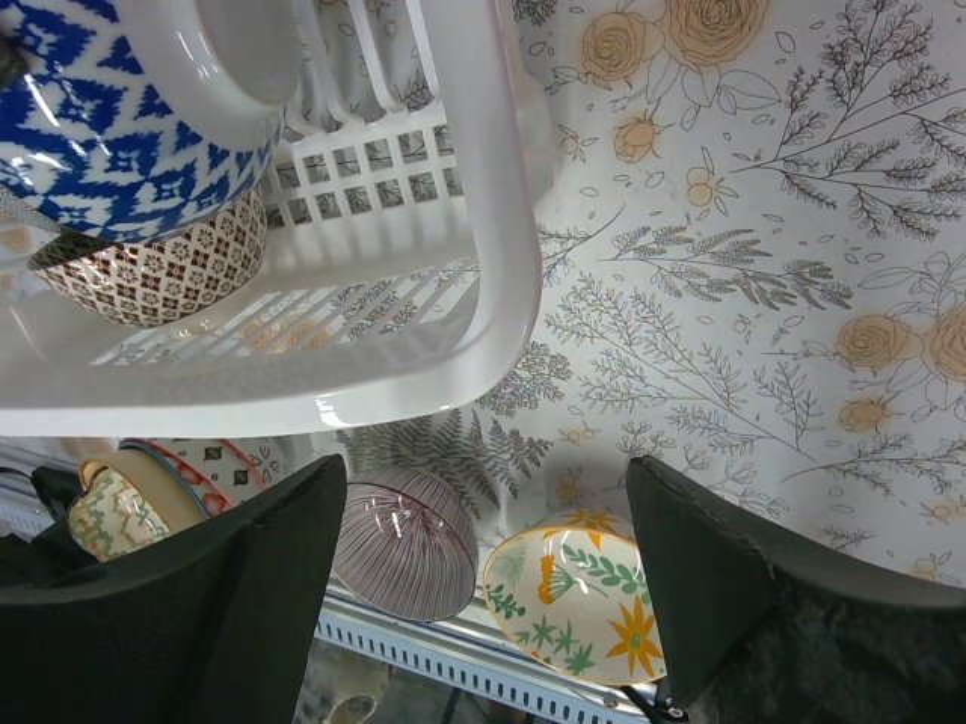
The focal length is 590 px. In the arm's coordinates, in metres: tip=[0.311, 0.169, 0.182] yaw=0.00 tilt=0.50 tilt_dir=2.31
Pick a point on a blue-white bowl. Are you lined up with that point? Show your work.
Blue-white bowl: pixel (142, 119)
Going straight down, the gripper lands at: (610, 243)
Offset right in the picture ≈ -0.100 m
Offset up in the picture ≈ 0.072 m
Picture right, in the arm's axes = (cos(yaw), sin(yaw)) = (cos(0.00), sin(0.00)) = (1.000, 0.000)
Picture up, in the arm's axes = (-sin(yaw), cos(yaw)) = (0.000, 1.000)
Move = offset right * picture right + offset up * picture up = -0.100 * (1.000, 0.000) + 0.072 * (0.000, 1.000) = (-0.100, 0.072) m
New position = tip + move = (0.311, 0.169) + (-0.100, 0.072) = (0.211, 0.241) m
Distance to move = sqrt((-0.100)^2 + 0.072^2) = 0.123 m
Lined up (within 0.02 m)? 0.123 >= 0.02, so no
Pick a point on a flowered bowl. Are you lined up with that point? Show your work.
Flowered bowl: pixel (565, 587)
Going straight down, the gripper lands at: (610, 243)
Offset right in the picture ≈ -0.005 m
Offset up in the picture ≈ -0.229 m
Picture right, in the arm's axes = (cos(yaw), sin(yaw)) = (cos(0.00), sin(0.00)) = (1.000, 0.000)
Picture up, in the arm's axes = (-sin(yaw), cos(yaw)) = (0.000, 1.000)
Move = offset right * picture right + offset up * picture up = -0.005 * (1.000, 0.000) + (-0.229) * (0.000, 1.000) = (-0.005, -0.229) m
New position = tip + move = (0.311, 0.169) + (-0.005, -0.229) = (0.306, -0.060) m
Distance to move = sqrt((-0.005)^2 + (-0.229)^2) = 0.229 m
Lined up (within 0.02 m)? 0.229 >= 0.02, so no
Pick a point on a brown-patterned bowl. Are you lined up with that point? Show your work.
Brown-patterned bowl: pixel (148, 285)
Going straight down, the gripper lands at: (610, 243)
Offset right in the picture ≈ -0.187 m
Offset up in the picture ≈ -0.007 m
Picture right, in the arm's axes = (cos(yaw), sin(yaw)) = (cos(0.00), sin(0.00)) = (1.000, 0.000)
Picture up, in the arm's axes = (-sin(yaw), cos(yaw)) = (0.000, 1.000)
Move = offset right * picture right + offset up * picture up = -0.187 * (1.000, 0.000) + (-0.007) * (0.000, 1.000) = (-0.187, -0.007) m
New position = tip + move = (0.311, 0.169) + (-0.187, -0.007) = (0.124, 0.162) m
Distance to move = sqrt((-0.187)^2 + (-0.007)^2) = 0.187 m
Lined up (within 0.02 m)? 0.187 >= 0.02, so no
